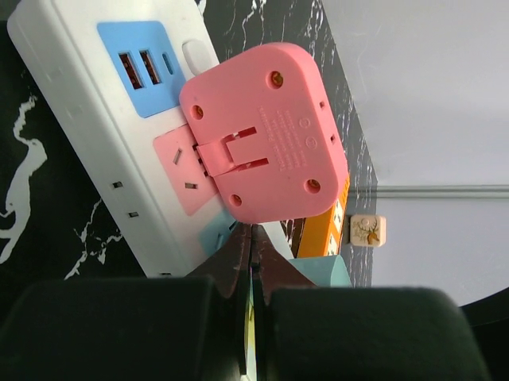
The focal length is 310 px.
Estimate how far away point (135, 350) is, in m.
0.029
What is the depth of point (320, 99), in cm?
10.7
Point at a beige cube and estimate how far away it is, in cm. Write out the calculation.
Position in the image: (368, 229)
Opposite edges: (350, 230), (386, 230)
Span in the image = 386 - 350 = 36 px
True span ~ 6.3 cm
Depth = focal length * true span / span in the image = 310 * 6.3 / 36 = 54.2 cm
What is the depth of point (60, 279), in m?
0.124
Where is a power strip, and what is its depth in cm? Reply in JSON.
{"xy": [110, 63], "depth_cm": 10.3}
